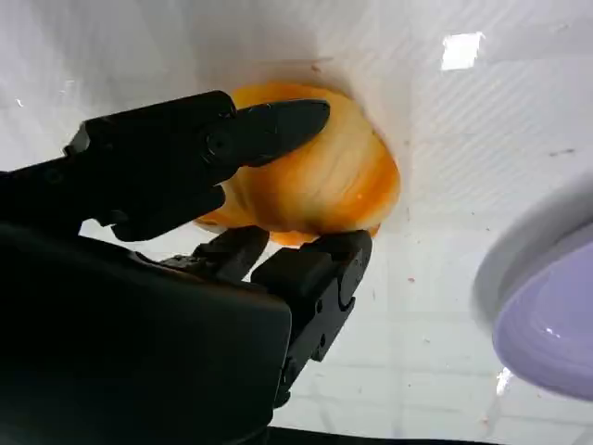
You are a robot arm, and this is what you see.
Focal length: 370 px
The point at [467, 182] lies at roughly 17 cm from the camera.
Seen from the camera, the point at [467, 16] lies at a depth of 13 cm.
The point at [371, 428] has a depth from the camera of 43 cm.
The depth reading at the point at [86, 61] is 17 cm.
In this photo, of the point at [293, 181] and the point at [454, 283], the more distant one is the point at [454, 283].
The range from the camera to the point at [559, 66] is 13 cm.
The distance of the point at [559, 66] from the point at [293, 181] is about 11 cm.
